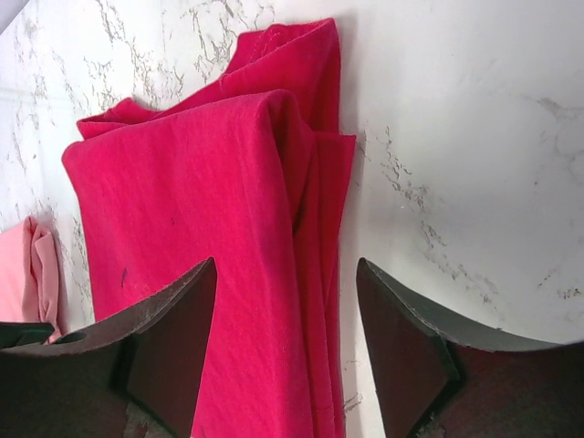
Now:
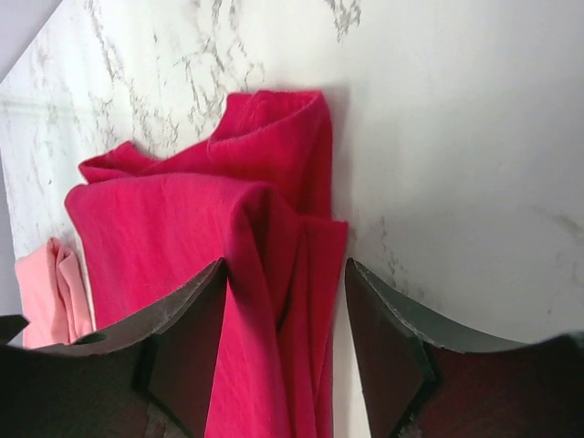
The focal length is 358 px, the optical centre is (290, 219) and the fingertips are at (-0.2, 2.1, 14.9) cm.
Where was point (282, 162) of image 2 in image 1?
[298, 79]
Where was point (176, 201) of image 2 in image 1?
[188, 132]
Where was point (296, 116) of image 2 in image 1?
[311, 33]
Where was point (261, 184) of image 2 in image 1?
[282, 90]
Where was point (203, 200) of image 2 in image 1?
[221, 117]
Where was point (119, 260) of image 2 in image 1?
[121, 208]
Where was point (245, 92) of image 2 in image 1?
[256, 30]
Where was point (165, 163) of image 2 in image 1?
[170, 110]
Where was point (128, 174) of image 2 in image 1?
[131, 124]
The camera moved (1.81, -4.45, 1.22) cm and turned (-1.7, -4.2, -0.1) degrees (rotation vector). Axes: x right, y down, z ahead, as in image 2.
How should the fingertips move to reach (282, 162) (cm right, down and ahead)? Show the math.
Same point in image 1: (298, 79)
Lens distortion: small
Corrected for the turn = (298, 79) rotated by (1.7, 4.2, 0.1) degrees = (325, 66)
Disparity in y = 66 − 162 = -96 px
Pixels from centre = 66 − 219 = -153 px
Depth = (focal length × move down − pixels from centre × move ahead) ÷ disparity = (358 × (-4.45) − (-153) × 1.22) ÷ (-96) = (-1593.1 − (-186.66)) ÷ (-96) = -1406.44 ÷ (-96) = 14.7 cm
Right of the camera = (x − centre x) × depth ÷ focal length = (282 − 290) × 14.7 ÷ 358 = -0.3 cm
Down from the camera = (y − centre y) × depth ÷ focal length = (162 − 219) × 14.7 ÷ 358 = -2.3 cm
Offset = (right, down, depth) − fingertips = (-0.3, -2.3, 14.7) − (-0.2, 2.1, 14.9) = (-0.1, -4.4, -0.2) cm
Would closing now pinch that exact spot? no
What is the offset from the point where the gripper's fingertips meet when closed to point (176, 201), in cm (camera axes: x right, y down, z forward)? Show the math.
Same point in image 1: (188, 132)
Lens distortion: small
Corrected for the turn = (188, 132) rotated by (1.7, 4.2, 0.1) degrees = (215, 122)
Disparity in y = 122 − 201 = -79 px
Pixels from centre = 122 − 219 = -97 px
Depth = (focal length × move down − pixels from centre × move ahead) ÷ disparity = (358 × (-4.45) − (-97) × 1.22) ÷ (-79) = (-1593.1 − (-118.34)) ÷ (-79) = -1474.76 ÷ (-79) = 18.7 cm
Right of the camera = (x − centre x) × depth ÷ focal length = (176 − 290) × 18.7 ÷ 358 = -6.0 cm
Down from the camera = (y − centre y) × depth ÷ focal length = (201 − 219) × 18.7 ÷ 358 = -0.9 cm
Offset = (right, down, depth) − fingertips = (-6.0, -0.9, 18.7) − (-0.2, 2.1, 14.9) = (-5.8, -3.0, 3.8) cm
Would closing now pinch that exact spot? no
